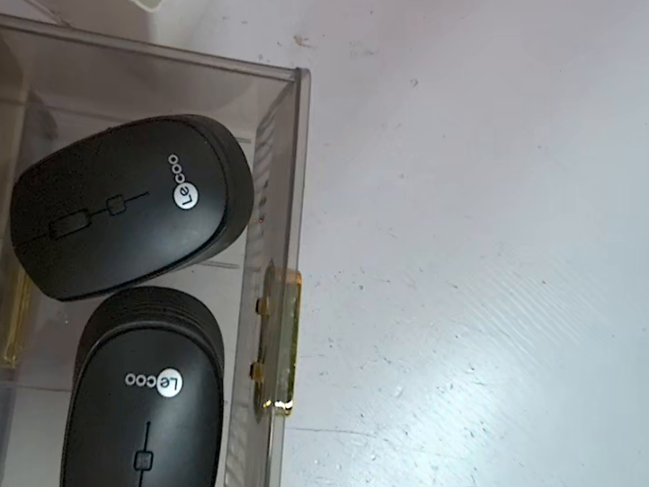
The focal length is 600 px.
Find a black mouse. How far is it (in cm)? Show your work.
Position in the image: (146, 383)
Edge pixels: (67, 424), (219, 438)
Apparent size = √((219 - 67)² + (438 - 424)²) = 153 px
Actual size ≈ 5.8 cm
Depth = focal length · actual size / apparent size = 600 · 5.8 / 153 = 22.7 cm
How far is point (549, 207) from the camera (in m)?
0.38
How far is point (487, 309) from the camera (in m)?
0.36
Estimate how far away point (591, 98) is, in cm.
39.1
